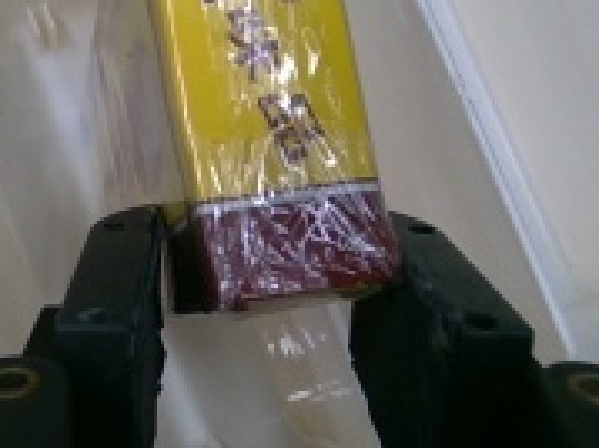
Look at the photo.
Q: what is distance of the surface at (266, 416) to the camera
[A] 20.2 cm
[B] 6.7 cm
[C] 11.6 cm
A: A
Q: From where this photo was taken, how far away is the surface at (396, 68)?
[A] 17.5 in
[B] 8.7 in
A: B
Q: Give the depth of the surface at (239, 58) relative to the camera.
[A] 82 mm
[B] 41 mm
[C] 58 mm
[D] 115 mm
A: A
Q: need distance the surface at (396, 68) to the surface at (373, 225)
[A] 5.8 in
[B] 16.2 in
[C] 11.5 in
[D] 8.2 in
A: A
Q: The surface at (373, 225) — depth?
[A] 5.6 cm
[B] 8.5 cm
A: B
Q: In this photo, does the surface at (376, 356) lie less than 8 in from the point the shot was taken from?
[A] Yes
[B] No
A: A
